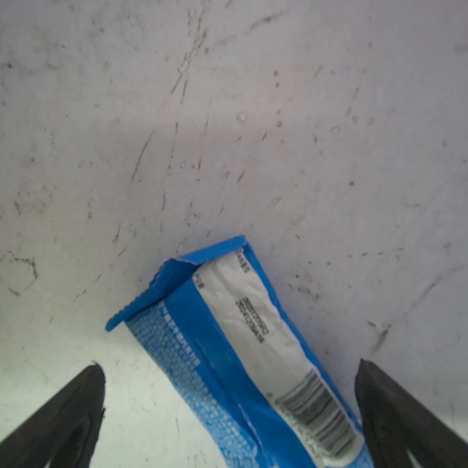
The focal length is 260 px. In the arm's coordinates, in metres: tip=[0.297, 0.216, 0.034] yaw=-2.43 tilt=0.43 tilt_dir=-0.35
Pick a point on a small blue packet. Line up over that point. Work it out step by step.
Small blue packet: pixel (245, 344)
Where the gripper would land: (224, 371)
Offset right in the image ≈ 0.007 m
Offset up in the image ≈ 0.011 m
Image right, in the arm's axes = (cos(yaw), sin(yaw)) = (cos(-2.43), sin(-2.43)) = (-0.757, -0.653)
Image up, in the arm's axes = (-sin(yaw), cos(yaw)) = (0.653, -0.757)
Move = offset right × image right + offset up × image up = 0.007 × (-0.757, -0.653) + 0.011 × (0.653, -0.757) = (0.002, -0.013) m
Goal = tip + move = (0.297, 0.216) + (0.002, -0.013) = (0.299, 0.203) m
Distance to move = √(0.002² + (-0.013)²) = 0.013 m
Lined up to begin with (within 0.02 m)? 0.013 < 0.02, so yes
